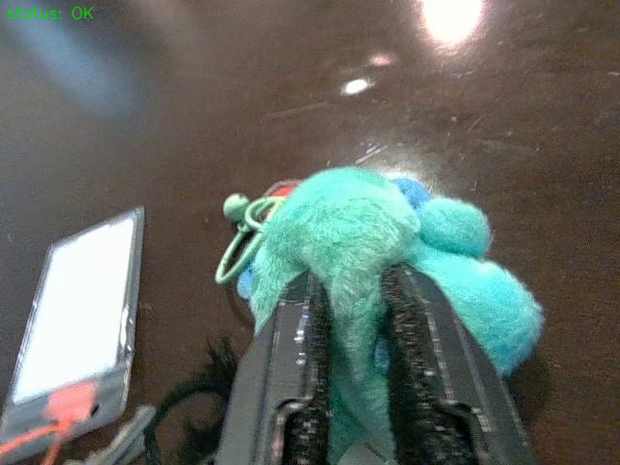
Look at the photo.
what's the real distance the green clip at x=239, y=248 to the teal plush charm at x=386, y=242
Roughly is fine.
9 cm
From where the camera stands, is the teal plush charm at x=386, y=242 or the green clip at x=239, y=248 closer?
The teal plush charm
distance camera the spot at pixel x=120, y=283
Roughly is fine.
19 cm
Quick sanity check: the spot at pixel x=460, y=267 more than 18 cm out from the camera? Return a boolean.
False
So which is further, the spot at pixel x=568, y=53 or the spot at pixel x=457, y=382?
The spot at pixel x=568, y=53
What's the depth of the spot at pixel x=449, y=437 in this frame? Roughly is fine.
6 cm
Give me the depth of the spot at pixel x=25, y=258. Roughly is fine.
23 cm
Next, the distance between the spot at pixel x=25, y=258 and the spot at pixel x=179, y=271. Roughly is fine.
12 cm
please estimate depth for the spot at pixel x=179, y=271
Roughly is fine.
18 cm
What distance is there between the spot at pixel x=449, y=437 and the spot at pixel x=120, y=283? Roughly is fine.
17 cm
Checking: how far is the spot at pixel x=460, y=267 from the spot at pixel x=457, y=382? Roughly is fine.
4 cm
